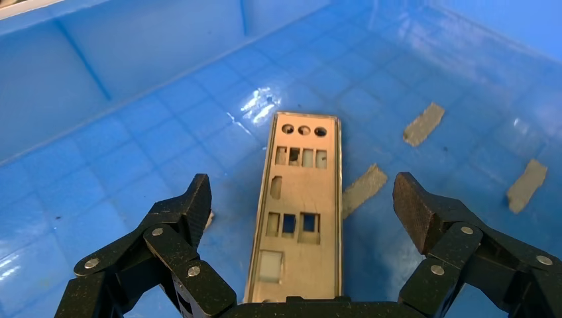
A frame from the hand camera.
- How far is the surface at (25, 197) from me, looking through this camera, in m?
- 0.178 meters.
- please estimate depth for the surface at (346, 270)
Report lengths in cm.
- 15.7 centimeters.
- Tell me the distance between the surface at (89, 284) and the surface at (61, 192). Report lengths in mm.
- 130 millimeters.
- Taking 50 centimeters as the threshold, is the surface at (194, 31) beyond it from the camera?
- No.
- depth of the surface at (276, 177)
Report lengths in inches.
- 7.1 inches.
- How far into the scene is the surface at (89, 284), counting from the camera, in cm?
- 8.2 centimeters.
